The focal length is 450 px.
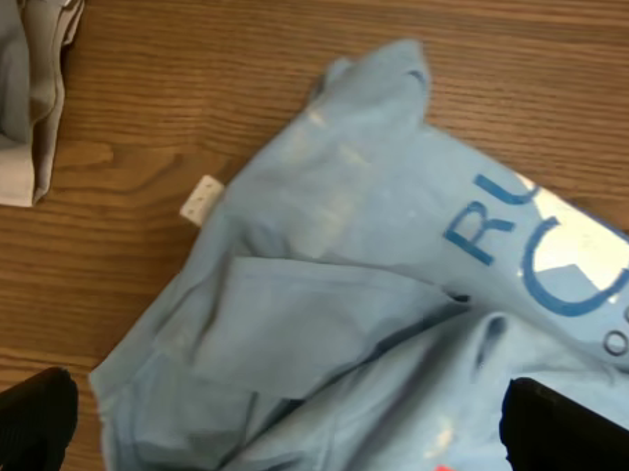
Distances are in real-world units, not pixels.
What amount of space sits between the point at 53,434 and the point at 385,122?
20.7cm

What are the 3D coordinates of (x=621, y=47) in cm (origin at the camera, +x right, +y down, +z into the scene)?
(16.6, -10.2, 25.0)

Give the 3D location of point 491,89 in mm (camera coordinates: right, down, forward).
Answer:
(96, -80, 249)

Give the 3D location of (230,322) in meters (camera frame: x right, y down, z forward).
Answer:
(-0.046, 0.048, 0.244)

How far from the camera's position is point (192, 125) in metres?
0.25

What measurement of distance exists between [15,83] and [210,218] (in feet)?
0.35

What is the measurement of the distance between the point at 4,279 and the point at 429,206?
0.24 meters

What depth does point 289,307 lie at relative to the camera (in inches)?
9.69

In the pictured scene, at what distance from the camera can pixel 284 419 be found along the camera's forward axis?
248mm

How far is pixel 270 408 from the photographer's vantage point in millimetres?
246

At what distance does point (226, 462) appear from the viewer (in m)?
0.25

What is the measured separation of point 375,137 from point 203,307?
132 mm

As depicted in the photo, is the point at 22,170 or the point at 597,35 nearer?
the point at 22,170

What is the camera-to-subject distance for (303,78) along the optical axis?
24.6 cm

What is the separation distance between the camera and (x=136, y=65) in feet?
0.80

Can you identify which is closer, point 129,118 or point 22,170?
point 22,170

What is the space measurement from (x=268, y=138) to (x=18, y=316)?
178 mm

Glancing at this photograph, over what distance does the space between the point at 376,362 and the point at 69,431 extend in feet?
0.58

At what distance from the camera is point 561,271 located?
253 mm

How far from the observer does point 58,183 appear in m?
0.25

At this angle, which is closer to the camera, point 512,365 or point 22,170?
point 22,170
